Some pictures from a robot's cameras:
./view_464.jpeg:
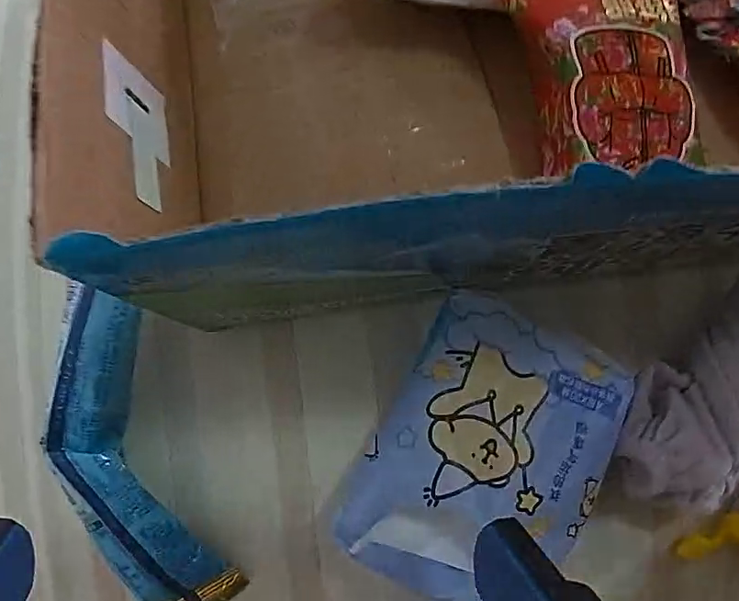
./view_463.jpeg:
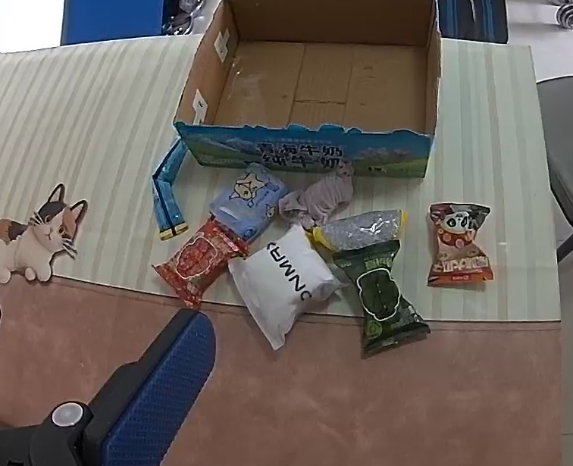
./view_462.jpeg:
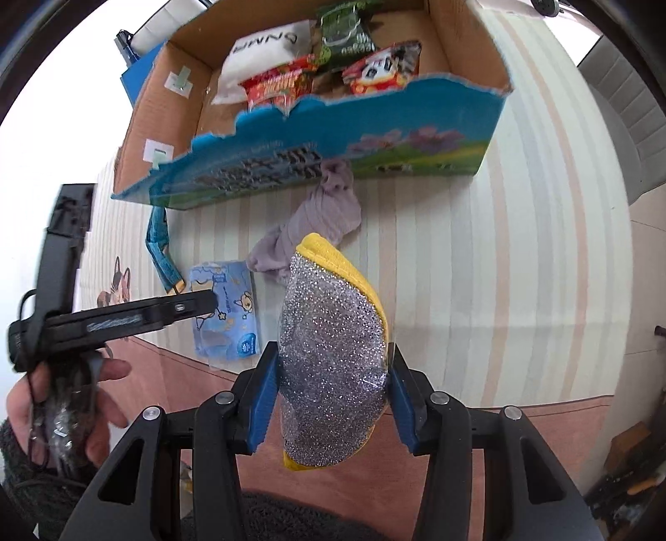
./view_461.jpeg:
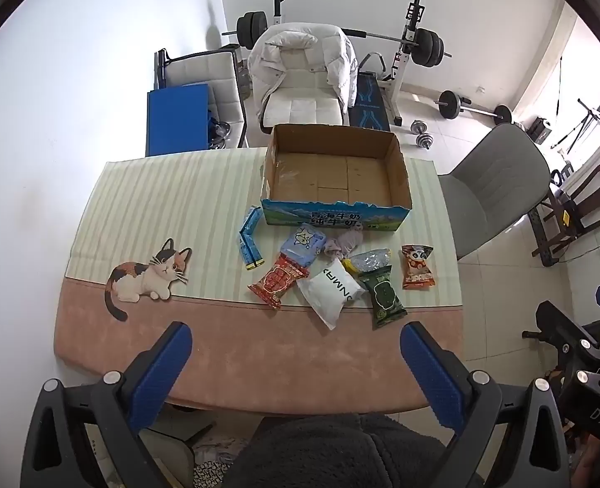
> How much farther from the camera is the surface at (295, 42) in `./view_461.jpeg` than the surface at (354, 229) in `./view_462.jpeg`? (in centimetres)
85.1 cm
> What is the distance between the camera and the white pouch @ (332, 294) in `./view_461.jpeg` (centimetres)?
About 50.0 cm
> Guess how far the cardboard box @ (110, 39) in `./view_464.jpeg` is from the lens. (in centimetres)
About 13.9 cm
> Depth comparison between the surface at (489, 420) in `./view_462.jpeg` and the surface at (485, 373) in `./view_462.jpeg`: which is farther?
The surface at (485, 373) in `./view_462.jpeg`
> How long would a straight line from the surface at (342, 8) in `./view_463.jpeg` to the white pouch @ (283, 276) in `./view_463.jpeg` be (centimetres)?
About 40.2 cm
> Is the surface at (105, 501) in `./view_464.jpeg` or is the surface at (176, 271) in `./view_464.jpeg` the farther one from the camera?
The surface at (105, 501) in `./view_464.jpeg`
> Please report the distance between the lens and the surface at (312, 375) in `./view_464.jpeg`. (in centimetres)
About 19.3 cm
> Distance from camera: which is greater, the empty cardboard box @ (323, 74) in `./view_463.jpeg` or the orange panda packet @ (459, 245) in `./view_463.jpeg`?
The empty cardboard box
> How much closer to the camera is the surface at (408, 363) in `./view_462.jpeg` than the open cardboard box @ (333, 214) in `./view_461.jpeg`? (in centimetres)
35.3 cm
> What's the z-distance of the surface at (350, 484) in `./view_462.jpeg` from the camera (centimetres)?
About 22.0 cm
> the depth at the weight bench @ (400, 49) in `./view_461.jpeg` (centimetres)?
About 139.9 cm
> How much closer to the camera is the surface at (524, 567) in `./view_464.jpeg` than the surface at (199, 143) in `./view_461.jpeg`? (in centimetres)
96.0 cm
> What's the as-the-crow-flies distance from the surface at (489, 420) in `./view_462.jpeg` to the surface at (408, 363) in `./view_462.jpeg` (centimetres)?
About 13.2 cm
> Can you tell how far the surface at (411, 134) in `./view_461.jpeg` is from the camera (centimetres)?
About 173.4 cm
